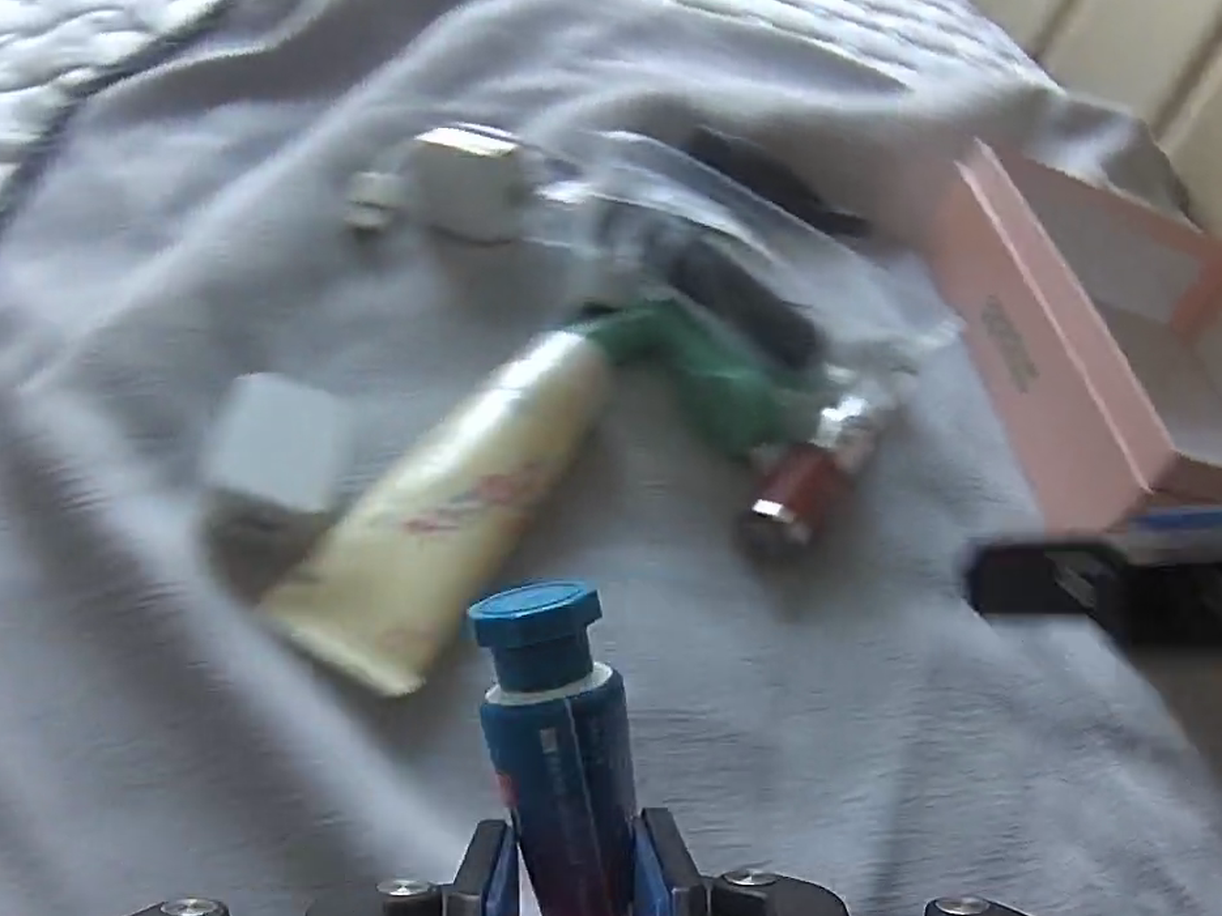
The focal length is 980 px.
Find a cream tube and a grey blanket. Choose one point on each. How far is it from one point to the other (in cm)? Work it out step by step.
Cream tube: at (384, 587), depth ≈ 24.7 cm
Grey blanket: at (66, 729), depth ≈ 21.0 cm
Offset in the image plane ≈ 8.1 cm
Depth offset = 24.7 - 21.0 = 3.7 cm
Distance = √(offset in the image plane² + depth offset²) = √(8.1² + 3.7²) = 8.9 cm
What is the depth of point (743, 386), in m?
0.309
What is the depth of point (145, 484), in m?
0.245
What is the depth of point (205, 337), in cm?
27.5
